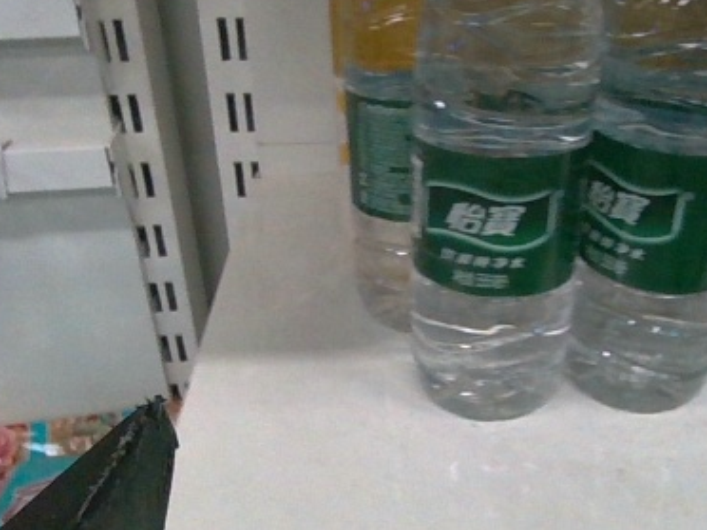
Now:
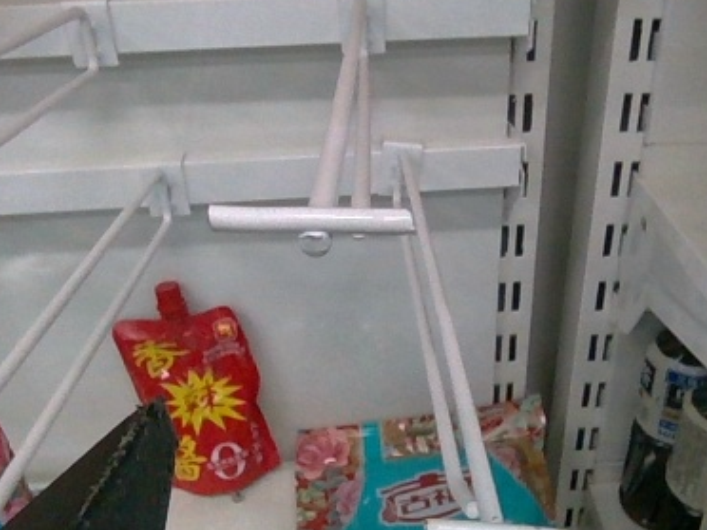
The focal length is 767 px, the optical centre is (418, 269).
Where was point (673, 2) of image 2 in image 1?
[251, 1]
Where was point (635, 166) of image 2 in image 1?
[255, 166]
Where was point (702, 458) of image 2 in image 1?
hidden
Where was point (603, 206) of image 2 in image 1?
[232, 206]
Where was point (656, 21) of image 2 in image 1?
[239, 20]
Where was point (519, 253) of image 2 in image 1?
[163, 253]
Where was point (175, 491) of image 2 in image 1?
out of view
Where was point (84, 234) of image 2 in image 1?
out of view
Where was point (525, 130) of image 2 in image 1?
[137, 130]
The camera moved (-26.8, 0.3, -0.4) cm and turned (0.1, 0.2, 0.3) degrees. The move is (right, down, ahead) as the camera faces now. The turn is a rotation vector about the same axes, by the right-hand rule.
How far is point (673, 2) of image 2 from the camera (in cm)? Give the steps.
Match in image 1: (251, 1)
Lens distortion: small
Corrected for the turn = (251, 1) rotated by (-0.1, -0.2, -0.3) degrees = (247, 3)
Shift in x = 247 - 673 = -426 px
Pixels from centre = 247 - 418 = -171 px
Depth = (focal length * move right - pixels from centre * move ahead) / shift = (767 * (-26.8) - (-171) * (-0.4)) / (-426) = (-20555.6 - 68.4) / (-426) = -20624 / (-426) = 48.4 cm
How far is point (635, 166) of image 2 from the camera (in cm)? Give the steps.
Match in image 1: (255, 166)
Lens distortion: small
Corrected for the turn = (255, 166) rotated by (-0.1, -0.2, -0.3) degrees = (252, 168)
Shift in x = 252 - 635 = -383 px
Pixels from centre = 252 - 418 = -166 px
Depth = (focal length * move right - pixels from centre * move ahead) / shift = (767 * (-26.8) - (-166) * (-0.4)) / (-383) = (-20555.6 - 66.4) / (-383) = -20622 / (-383) = 53.8 cm
